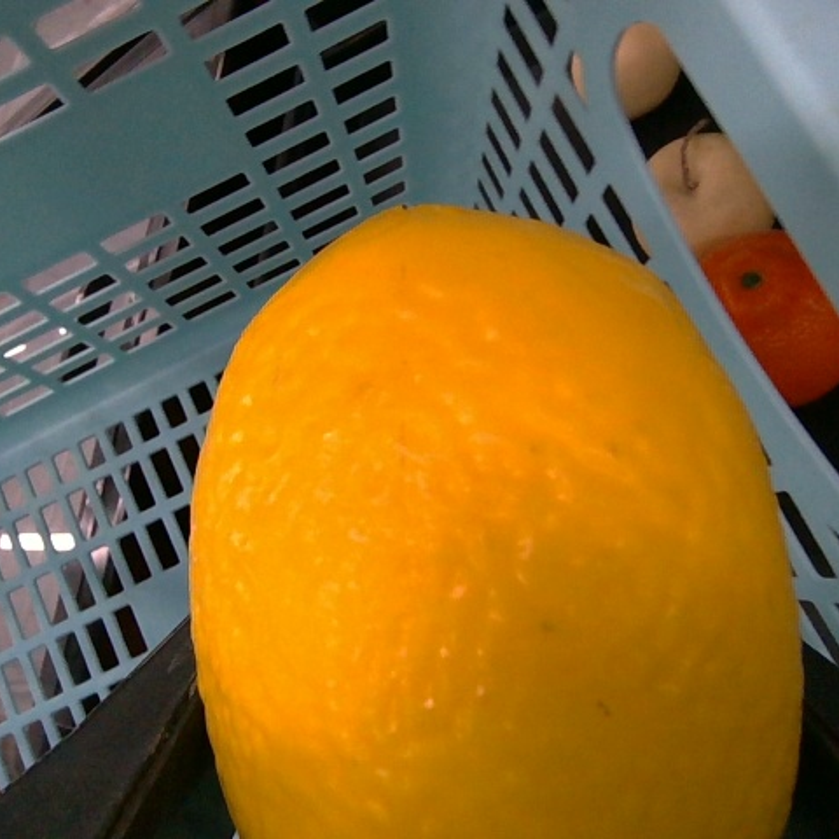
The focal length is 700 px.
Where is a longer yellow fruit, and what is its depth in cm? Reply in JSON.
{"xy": [495, 603], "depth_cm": 5.6}
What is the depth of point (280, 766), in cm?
6.0
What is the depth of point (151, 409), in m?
0.312
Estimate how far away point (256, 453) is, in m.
0.064
